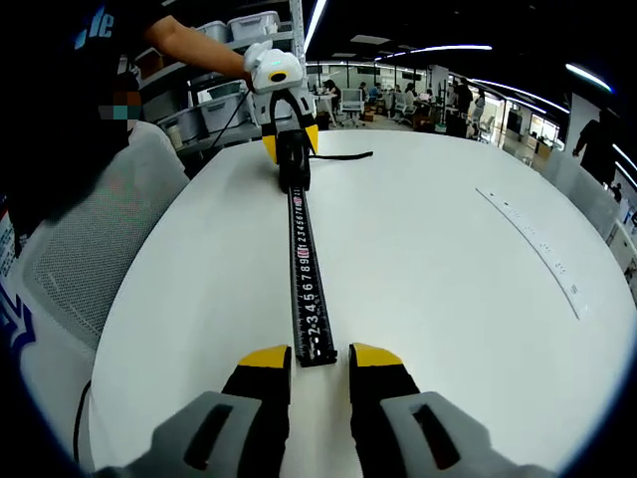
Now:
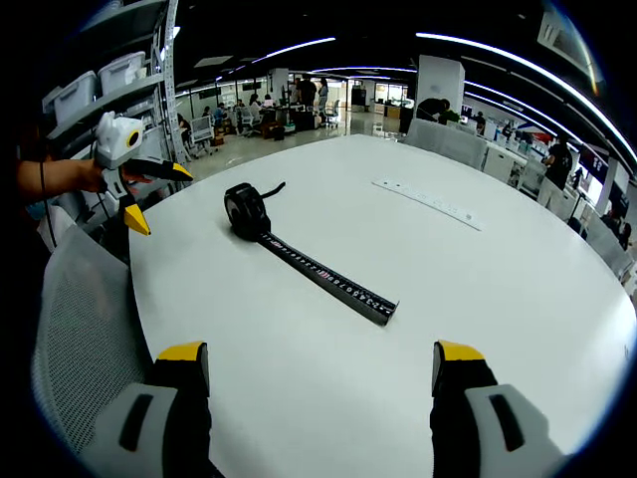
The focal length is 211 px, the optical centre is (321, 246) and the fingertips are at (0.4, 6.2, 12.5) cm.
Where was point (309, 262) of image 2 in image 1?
[305, 232]
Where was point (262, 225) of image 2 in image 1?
[297, 178]
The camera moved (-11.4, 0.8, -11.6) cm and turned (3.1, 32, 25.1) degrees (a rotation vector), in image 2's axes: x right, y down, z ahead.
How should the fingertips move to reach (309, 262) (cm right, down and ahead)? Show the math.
Same point in image 1: (305, 232)
Lens distortion: small
Corrected for the turn = (305, 232) rotated by (-3.1, -32, -25.1) degrees = (167, 282)
Parallax in x = 167 - 309 = -142 px
Pixels from centre = 167 - 321 = -154 px
Depth = (focal length * move right - pixels from centre * move ahead) / parallax = (211 * (-11.4) - (-154) * (-11.6)) / (-142) = (-2405.4 - 1786.4) / (-142) = -4191.8 / (-142) = 29.5 cm
Right of the camera = (x - centre x) * depth / focal length = (309 - 321) * 29.5 / 211 = -1.7 cm
Down from the camera = (y - centre y) * depth / focal length = (262 - 246) * 29.5 / 211 = 2.2 cm
From the fingertips = (right, down, depth) - fingertips = (-1.7, 2.2, 29.5) - (0.4, 6.2, 12.5) = (-2.1, -4.0, 17.0) cm
Between the fingers? no
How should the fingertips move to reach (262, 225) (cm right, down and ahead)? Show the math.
Same point in image 1: (297, 178)
Lens distortion: small
Corrected for the turn = (297, 178) rotated by (-3.1, -32, -25.1) degrees = (123, 224)
Parallax in x = 123 - 262 = -139 px
Pixels from centre = 123 - 321 = -198 px
Depth = (focal length * move right - pixels from centre * move ahead) / parallax = (211 * (-11.4) - (-198) * (-11.6)) / (-139) = (-2405.4 - 2296.8) / (-139) = -4702.2 / (-139) = 33.8 cm
Right of the camera: about -9.9 cm
Down from the camera: about -3.4 cm
From the fingertips = (right, down, depth) - fingertips = (-9.9, -3.4, 33.8) - (0.4, 6.2, 12.5) = (-10.3, -9.6, 21.3) cm
Between the fingers? no
